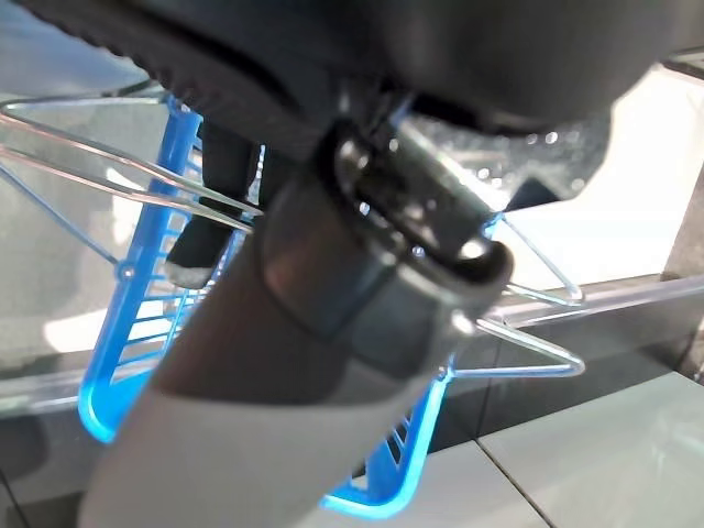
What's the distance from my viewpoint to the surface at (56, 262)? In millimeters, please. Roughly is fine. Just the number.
443
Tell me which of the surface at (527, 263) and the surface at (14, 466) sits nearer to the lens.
surface at (14, 466)
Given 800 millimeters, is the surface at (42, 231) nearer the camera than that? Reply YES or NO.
YES
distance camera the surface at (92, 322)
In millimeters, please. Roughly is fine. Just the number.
480
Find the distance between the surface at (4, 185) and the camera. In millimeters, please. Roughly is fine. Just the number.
396
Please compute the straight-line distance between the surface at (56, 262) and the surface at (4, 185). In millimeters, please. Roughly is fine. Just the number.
107
